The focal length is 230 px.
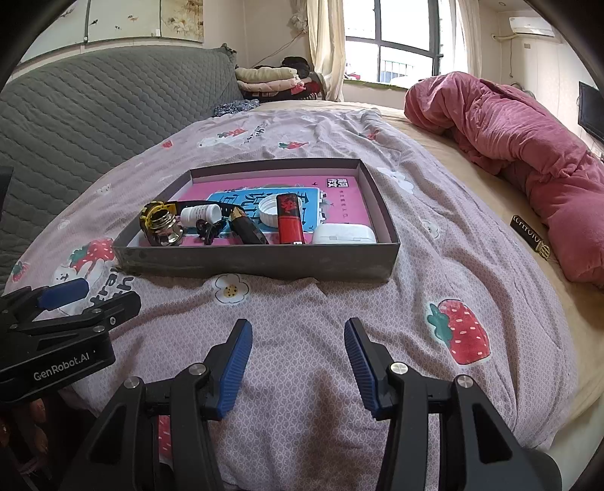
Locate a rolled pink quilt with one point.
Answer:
(529, 151)

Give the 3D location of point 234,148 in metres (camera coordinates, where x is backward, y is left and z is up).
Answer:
(-0.500, 0.160, 0.282)

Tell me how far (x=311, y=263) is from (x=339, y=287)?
35 mm

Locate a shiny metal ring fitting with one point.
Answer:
(162, 227)

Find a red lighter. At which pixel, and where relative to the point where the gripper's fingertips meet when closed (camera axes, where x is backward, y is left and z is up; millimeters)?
[290,219], offset (-93, 11, 80)

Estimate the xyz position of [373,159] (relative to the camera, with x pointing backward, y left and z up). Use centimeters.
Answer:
(-43.1, -15.4, 21.9)

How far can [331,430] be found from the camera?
0.373 ft

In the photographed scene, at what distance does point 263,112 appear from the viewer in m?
0.854

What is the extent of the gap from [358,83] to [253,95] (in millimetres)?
1460

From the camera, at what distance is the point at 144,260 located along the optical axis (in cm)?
20.5

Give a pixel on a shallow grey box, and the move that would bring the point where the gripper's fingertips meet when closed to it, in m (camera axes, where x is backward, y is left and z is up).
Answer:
[257, 261], offset (-0.064, 0.037, 0.039)

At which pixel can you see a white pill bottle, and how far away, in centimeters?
[200,214], 24.4 centimeters

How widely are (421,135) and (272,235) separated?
0.803 metres

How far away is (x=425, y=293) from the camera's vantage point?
0.170 metres

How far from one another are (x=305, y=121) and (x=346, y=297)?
699mm

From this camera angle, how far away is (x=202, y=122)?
809mm

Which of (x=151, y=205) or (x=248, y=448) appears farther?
(x=151, y=205)

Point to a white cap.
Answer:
(273, 212)

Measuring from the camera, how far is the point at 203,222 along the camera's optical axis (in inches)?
9.46

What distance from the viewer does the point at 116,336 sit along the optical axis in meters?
0.159

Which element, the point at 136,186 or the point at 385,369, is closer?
the point at 385,369

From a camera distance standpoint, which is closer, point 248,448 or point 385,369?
point 385,369

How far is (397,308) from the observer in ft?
0.594
